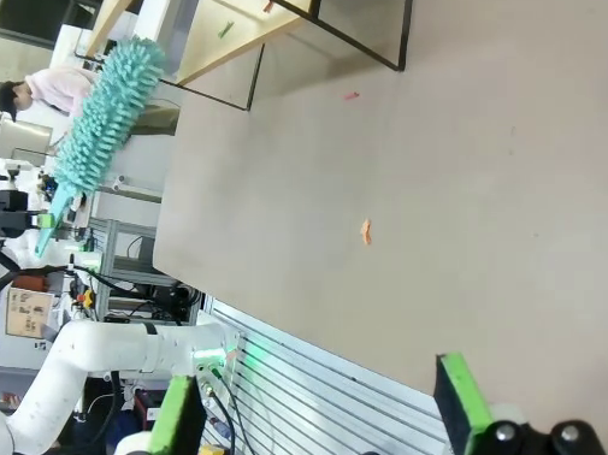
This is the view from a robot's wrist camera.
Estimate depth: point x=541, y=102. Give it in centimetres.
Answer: around 37.5 centimetres
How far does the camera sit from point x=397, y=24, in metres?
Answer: around 0.548 metres
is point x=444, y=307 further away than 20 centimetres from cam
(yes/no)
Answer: yes
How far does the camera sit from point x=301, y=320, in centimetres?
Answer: around 61.7 centimetres
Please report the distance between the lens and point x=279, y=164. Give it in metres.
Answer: around 0.726 metres
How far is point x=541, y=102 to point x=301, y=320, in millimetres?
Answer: around 428 millimetres
